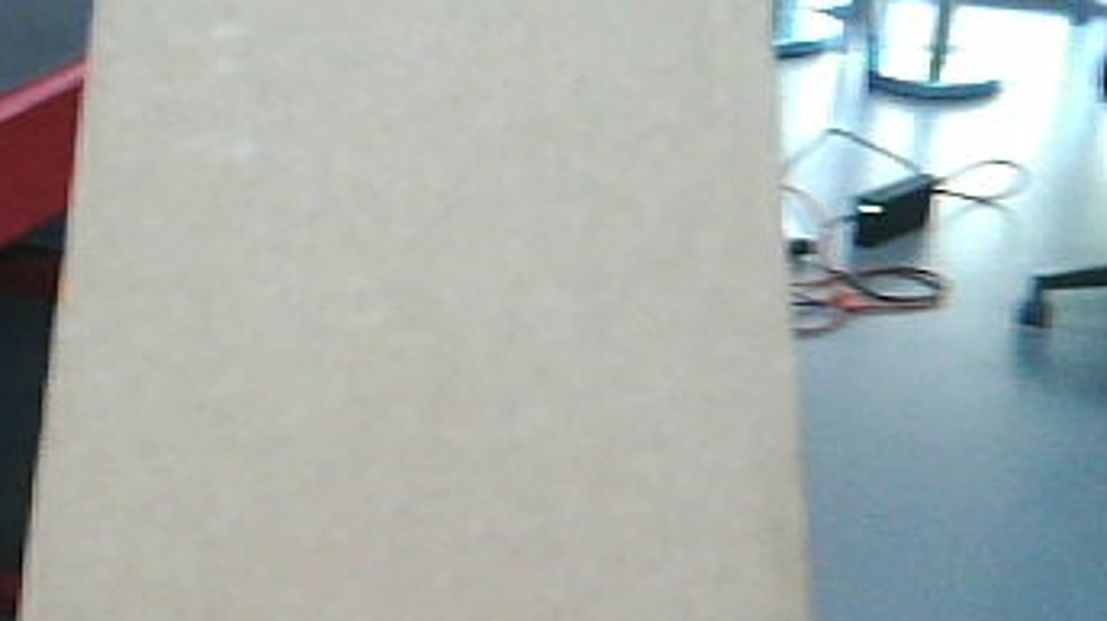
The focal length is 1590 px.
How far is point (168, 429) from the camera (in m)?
0.094
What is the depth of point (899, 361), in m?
2.358
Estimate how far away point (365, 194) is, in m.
0.098
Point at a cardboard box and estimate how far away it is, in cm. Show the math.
Pixel: (423, 410)
Endpoints: (30, 537), (806, 537)
Size in the image = 806 - 30 = 776 px
True size ~ 4.4 cm
Distance = focal length * true size / size in the image = 1590 * 4.4 / 776 = 9.0 cm
